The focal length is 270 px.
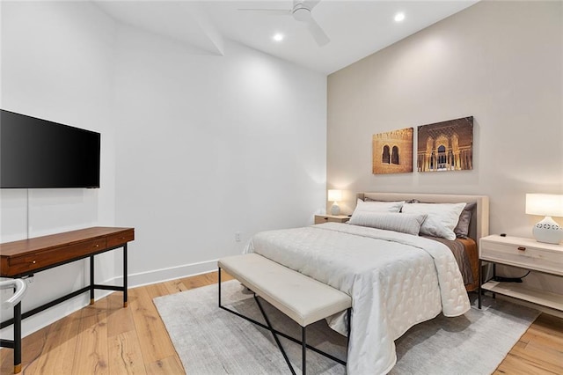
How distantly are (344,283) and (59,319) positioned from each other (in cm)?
246

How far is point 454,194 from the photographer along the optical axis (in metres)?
3.20

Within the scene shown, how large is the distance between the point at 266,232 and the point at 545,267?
2421mm

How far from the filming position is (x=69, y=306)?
2.41m

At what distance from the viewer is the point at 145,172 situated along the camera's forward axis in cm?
311

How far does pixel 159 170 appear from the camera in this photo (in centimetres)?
320

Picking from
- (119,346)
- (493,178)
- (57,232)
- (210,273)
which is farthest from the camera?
(210,273)

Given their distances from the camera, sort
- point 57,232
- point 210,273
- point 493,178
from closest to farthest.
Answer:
point 57,232
point 493,178
point 210,273

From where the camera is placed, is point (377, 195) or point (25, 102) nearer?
point (25, 102)

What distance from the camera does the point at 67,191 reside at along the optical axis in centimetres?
242

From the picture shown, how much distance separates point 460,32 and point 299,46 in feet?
6.61

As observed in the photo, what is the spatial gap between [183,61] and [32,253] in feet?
8.62

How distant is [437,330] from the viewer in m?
2.15

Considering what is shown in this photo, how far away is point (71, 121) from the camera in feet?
8.07

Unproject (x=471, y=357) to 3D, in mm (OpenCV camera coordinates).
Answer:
(1286, 1155, 1808)

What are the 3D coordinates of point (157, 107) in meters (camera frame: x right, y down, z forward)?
(-1.48, -0.95, 3.17)

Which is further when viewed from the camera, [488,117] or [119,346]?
[488,117]

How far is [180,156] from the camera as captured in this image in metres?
3.35

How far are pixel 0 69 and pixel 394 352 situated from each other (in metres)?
3.29

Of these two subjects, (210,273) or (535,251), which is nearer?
(535,251)

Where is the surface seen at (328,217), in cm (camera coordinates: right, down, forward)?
(75, 48, 425)

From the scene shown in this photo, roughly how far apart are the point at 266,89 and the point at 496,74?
2862mm

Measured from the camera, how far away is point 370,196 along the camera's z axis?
4043 millimetres
